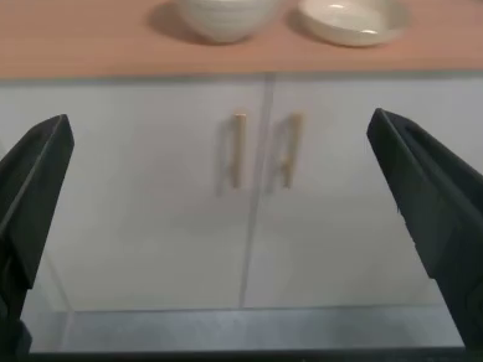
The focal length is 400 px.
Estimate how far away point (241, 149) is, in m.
0.574
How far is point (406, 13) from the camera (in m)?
0.541
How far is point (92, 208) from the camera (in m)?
0.671
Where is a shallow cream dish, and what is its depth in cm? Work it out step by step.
Position in the image: (353, 16)
Opposite edges: (298, 14), (404, 22)
Apparent span = sqrt((404 - 298)**2 + (22 - 14)**2) = 106 px
Physical span ~ 14.6 cm
Distance from the camera = focal length * physical span / apparent span = 400 * 14.6 / 106 = 55.1 cm
